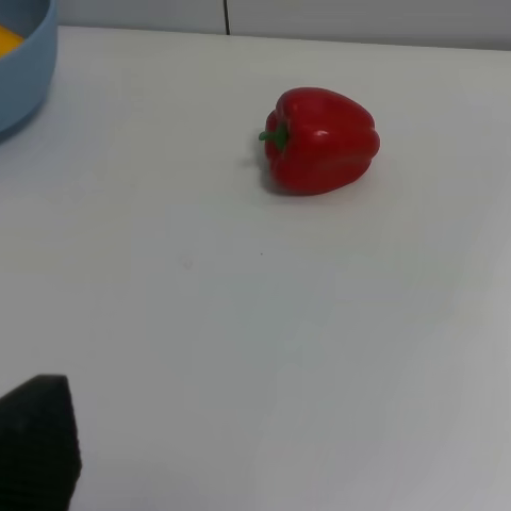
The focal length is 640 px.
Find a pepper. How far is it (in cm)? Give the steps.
Pixel: (319, 142)
Edges: (264, 153), (373, 123)
Span in the image = sqrt((373 - 264)^2 + (153 - 123)^2) = 113 px
True span: about 9.3 cm
Depth = focal length * true span / span in the image = 640 * 9.3 / 113 = 52.7 cm
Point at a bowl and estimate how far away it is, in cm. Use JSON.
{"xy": [21, 75], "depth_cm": 49.8}
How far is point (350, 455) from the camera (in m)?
0.394
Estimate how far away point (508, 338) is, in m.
0.454
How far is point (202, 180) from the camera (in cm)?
54.3
